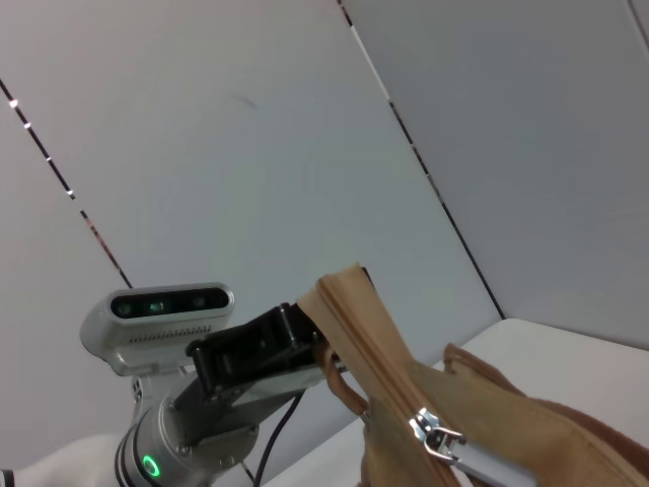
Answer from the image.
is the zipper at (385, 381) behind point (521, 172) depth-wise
no
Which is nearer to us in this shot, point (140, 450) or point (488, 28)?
point (140, 450)
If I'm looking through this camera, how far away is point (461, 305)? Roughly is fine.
87 cm
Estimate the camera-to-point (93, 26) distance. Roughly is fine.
72 cm
